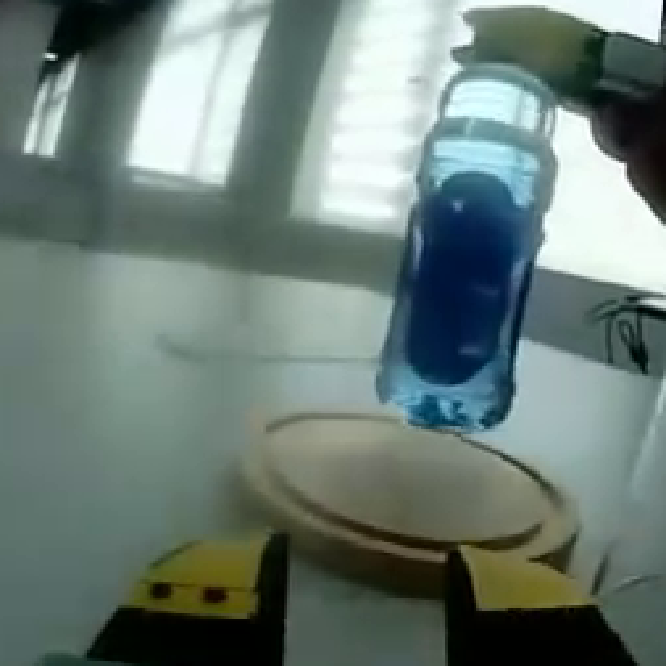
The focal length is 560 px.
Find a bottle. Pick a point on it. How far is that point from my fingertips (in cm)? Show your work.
Where the fingertips would meet: at (381, 519), depth ≈ 12.4 cm
Bottle: at (490, 164), depth ≈ 24.6 cm
Forward = object depth - fingertip depth = 24.6 - 12.4 = 12.2 cm
Right of the fingertips ≈ 4.8 cm
Down from the fingertips ≈ -11.5 cm
Total distance = sqrt(forward^2 + right^2 + down^2) = sqrt(12.2^2 + 4.8^2 + (-11.5)^2) = 17.4 cm
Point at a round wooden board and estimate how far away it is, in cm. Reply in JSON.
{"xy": [372, 493], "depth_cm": 23.0}
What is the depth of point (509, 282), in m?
0.25
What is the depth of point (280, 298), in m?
0.89
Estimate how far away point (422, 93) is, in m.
1.97
